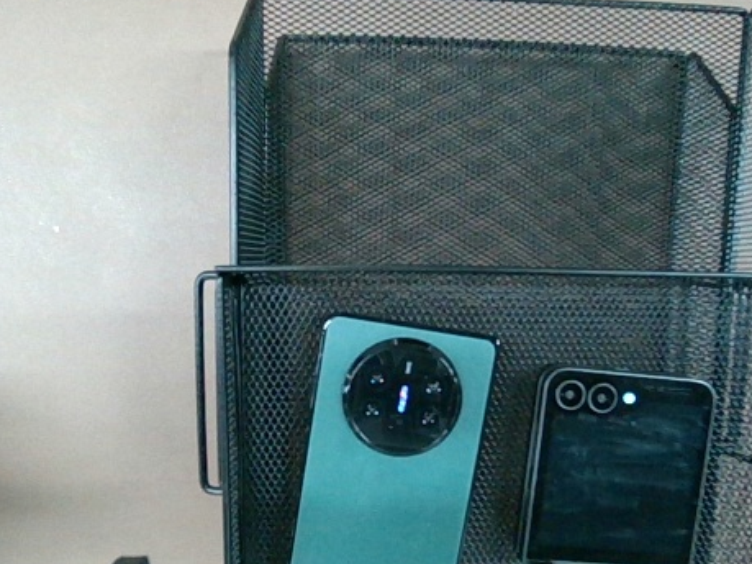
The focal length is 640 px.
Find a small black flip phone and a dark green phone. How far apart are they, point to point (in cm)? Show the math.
Small black flip phone: at (618, 468), depth: about 25.9 cm
Dark green phone: at (387, 507), depth: about 25.8 cm
Gap across the image: about 9.6 cm
Depth gap = 25.9 - 25.8 = 0.1 cm
Total distance = sqrt(gap across the image^2 + depth gap^2) = sqrt(9.6^2 + 0.1^2) = 9.6 cm
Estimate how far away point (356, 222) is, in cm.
37.6
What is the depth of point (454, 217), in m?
0.378
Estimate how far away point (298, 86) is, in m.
0.365
